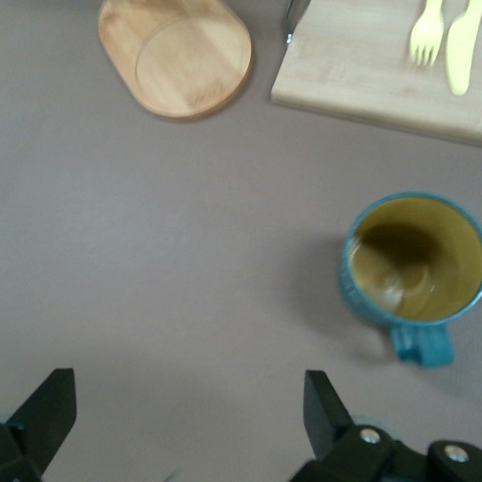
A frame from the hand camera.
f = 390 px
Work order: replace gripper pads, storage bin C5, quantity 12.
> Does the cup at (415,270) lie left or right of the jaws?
Right
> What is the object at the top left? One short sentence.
It is a wooden tray or coaster with a round recess.
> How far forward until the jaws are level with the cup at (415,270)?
156 millimetres
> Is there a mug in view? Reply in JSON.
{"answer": "yes"}
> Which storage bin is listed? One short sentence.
The storage bin listed is C5.
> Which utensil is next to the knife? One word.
Fork
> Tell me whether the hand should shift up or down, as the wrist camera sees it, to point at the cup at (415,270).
Up
